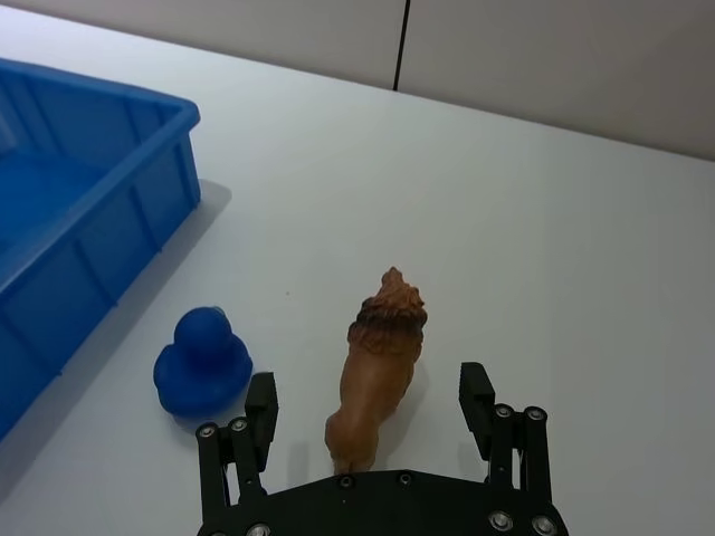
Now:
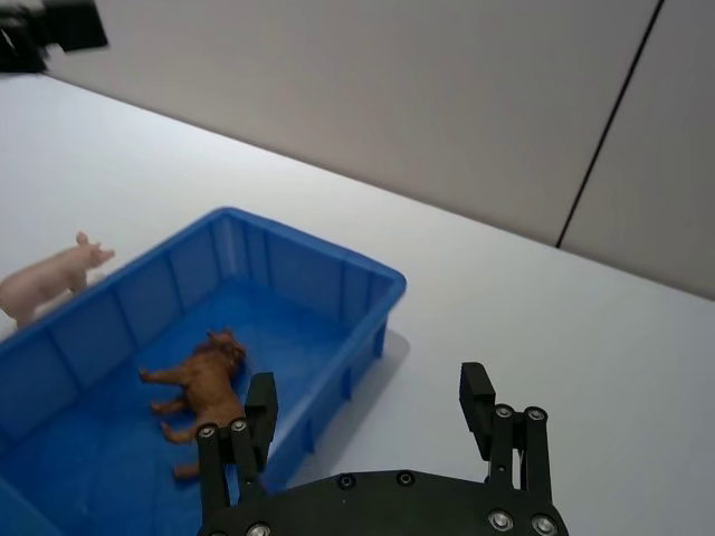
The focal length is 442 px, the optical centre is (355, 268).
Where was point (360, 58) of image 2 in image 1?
out of view
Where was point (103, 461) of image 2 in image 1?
out of view
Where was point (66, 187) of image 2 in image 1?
out of view
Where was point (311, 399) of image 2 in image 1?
[67, 225]
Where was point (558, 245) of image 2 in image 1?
[395, 87]
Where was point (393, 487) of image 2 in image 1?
on the gripper
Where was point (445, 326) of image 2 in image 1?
[271, 172]
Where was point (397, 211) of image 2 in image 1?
[221, 71]
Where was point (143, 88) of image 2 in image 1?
out of view
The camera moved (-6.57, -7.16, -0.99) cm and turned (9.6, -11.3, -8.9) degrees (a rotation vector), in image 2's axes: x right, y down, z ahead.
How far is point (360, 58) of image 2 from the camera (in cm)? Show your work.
In image 1: out of view, so can't triangulate
Estimated depth ≈ 48.9 cm
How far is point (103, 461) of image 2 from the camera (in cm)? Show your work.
In image 1: out of view, so can't triangulate
Estimated depth ≈ 26.9 cm
